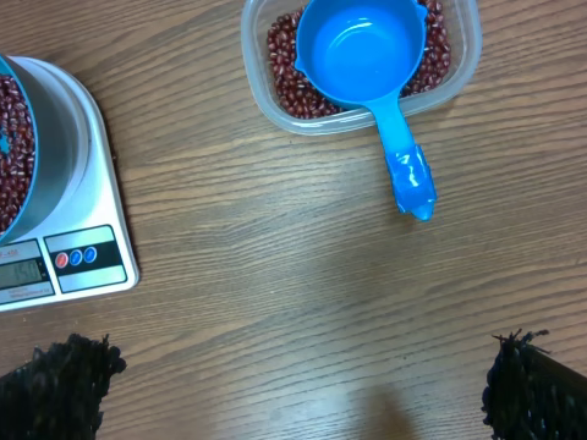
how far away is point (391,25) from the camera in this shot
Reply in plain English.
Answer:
Point (391,25) lies at roughly 29.7 centimetres from the camera.
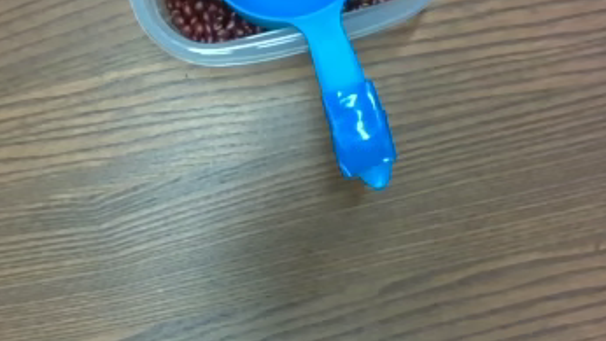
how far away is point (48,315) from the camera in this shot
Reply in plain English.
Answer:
Point (48,315) lies at roughly 34.2 centimetres from the camera.
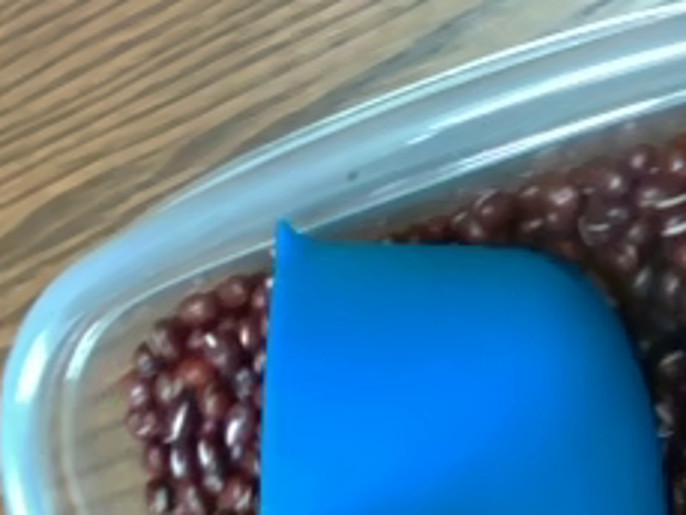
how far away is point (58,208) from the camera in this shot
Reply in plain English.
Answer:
Point (58,208) lies at roughly 23.9 centimetres from the camera.
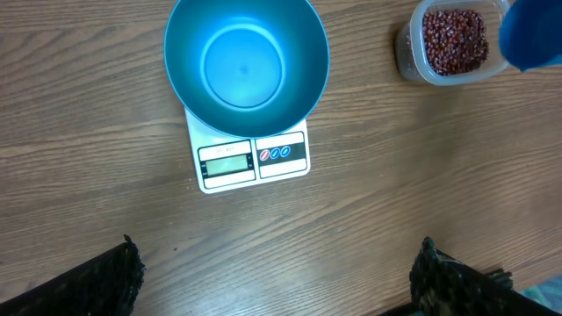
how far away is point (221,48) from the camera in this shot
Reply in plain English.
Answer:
Point (221,48) lies at roughly 33.7 centimetres from the camera.
